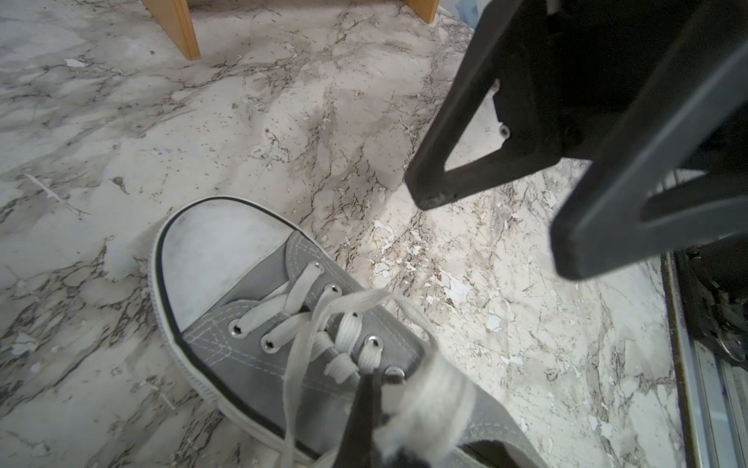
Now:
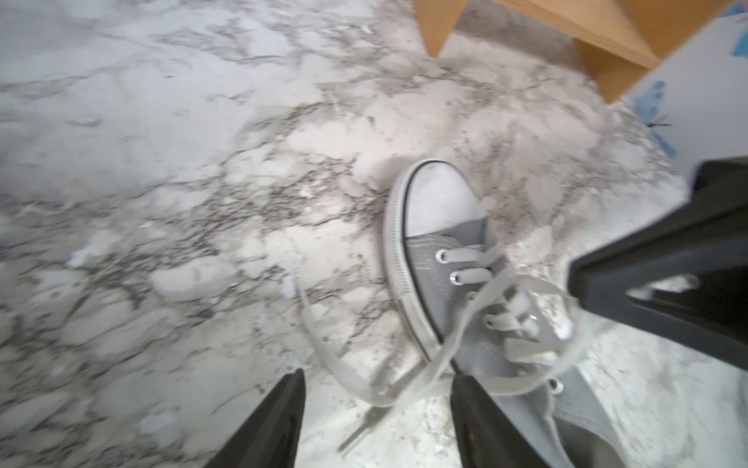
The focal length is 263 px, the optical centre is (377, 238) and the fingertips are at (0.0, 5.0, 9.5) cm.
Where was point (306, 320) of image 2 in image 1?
out of view
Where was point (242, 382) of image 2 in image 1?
out of view
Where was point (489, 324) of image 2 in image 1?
[333, 378]
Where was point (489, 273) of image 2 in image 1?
[303, 316]
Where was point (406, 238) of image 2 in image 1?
[182, 334]
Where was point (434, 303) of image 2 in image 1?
[256, 394]
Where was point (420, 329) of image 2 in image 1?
[256, 433]
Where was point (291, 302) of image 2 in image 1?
out of view
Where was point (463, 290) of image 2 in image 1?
[283, 356]
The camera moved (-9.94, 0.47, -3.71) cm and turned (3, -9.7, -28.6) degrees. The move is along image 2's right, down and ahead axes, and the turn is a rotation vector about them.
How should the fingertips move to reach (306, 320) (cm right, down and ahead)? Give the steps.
Match in image 1: out of view, so can't triangulate
Depth by eye ≈ 16.1 cm
Right of the camera ≈ -4.4 cm
Down from the camera ≈ 4.7 cm
From the fingertips = (right, down, depth) - fingertips = (-4.4, 4.7, 16.1) - (0.0, 5.0, 9.5) = (-4.4, -0.3, 6.6) cm
Between the fingers? no
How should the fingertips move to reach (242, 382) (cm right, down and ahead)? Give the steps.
Match in image 1: out of view, so can't triangulate
Depth by eye ≈ 13.9 cm
Right of the camera ≈ -7.1 cm
Down from the camera ≈ 7.1 cm
From the fingertips = (right, down, depth) - fingertips = (-7.1, 7.1, 13.9) - (0.0, 5.0, 9.5) = (-7.1, 2.1, 4.4) cm
Between the fingers? no
